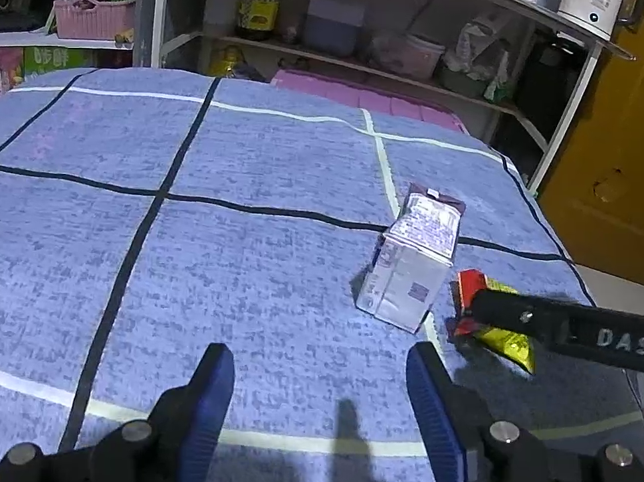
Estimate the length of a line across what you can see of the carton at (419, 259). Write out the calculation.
True size ~ 3.7 cm
Edge pixels: (379, 243), (450, 273)
Size in the image = sqrt((450 - 379)**2 + (273 - 243)**2) = 77 px
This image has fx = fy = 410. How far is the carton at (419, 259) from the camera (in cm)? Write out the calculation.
Depth = focal length * true size / size in the image = 410 * 3.7 / 77 = 19.7 cm
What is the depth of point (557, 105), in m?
0.989
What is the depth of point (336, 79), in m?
1.123
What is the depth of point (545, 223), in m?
0.355
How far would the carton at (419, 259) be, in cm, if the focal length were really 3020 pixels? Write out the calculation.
Depth = focal length * true size / size in the image = 3020 * 3.7 / 77 = 145.1 cm
